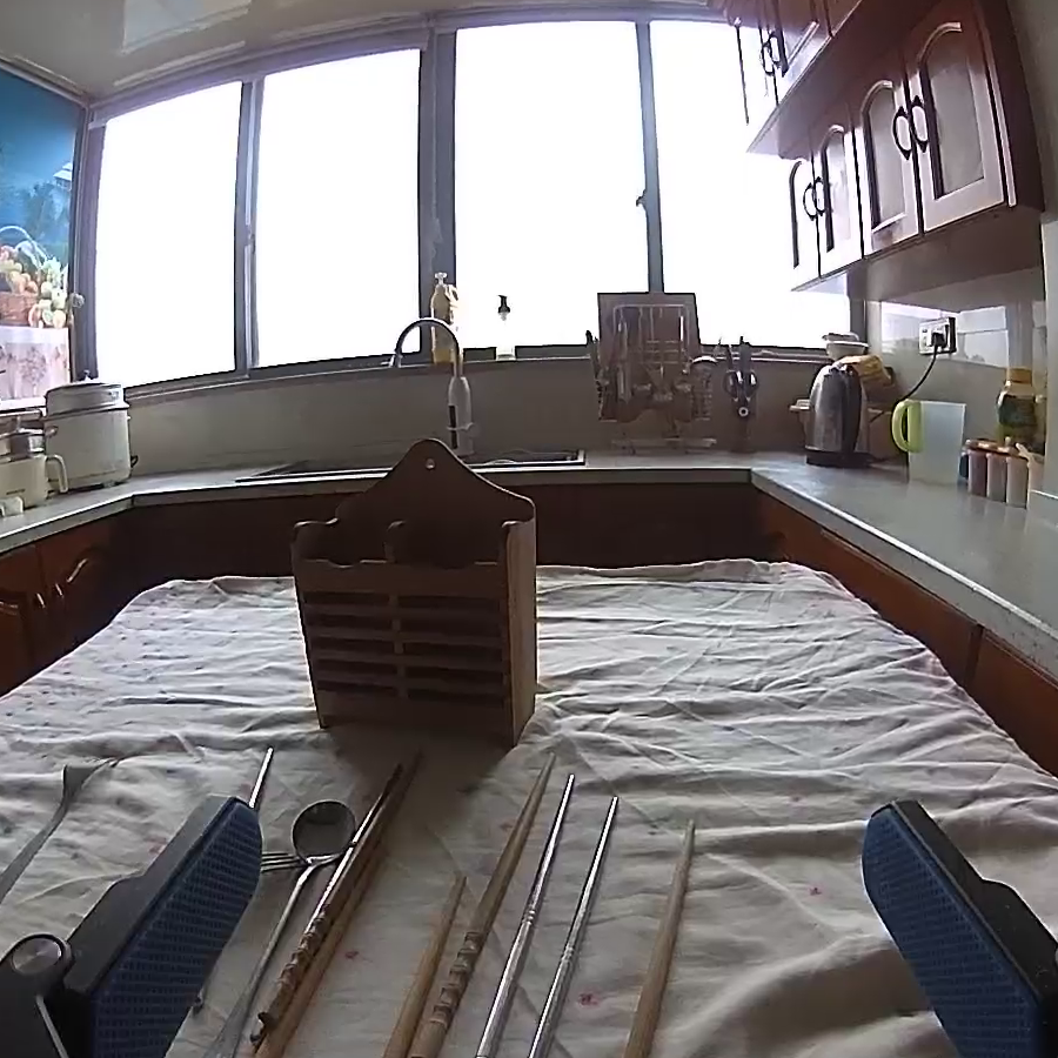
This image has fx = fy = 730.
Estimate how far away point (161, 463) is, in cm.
209.3
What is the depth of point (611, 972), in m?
0.254
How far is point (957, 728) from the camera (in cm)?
41.8
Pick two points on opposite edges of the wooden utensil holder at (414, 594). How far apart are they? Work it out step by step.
Physical size ≈ 18.9 cm
Opposite edges: (413, 446), (413, 727)
Size in the image = 727 − 446 = 281 px
